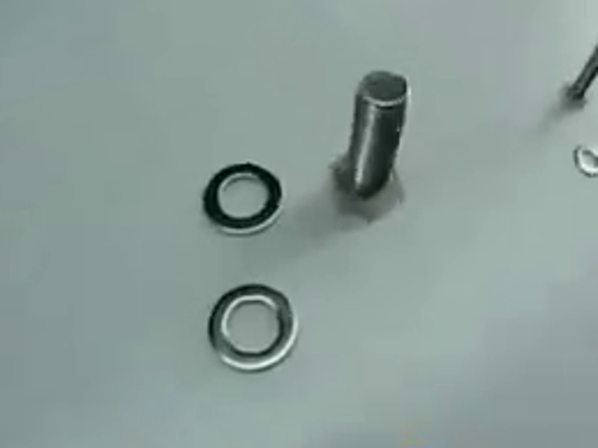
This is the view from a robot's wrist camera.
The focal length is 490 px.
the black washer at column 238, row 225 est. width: 4 centimeters.
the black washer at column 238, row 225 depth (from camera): 21 centimeters.
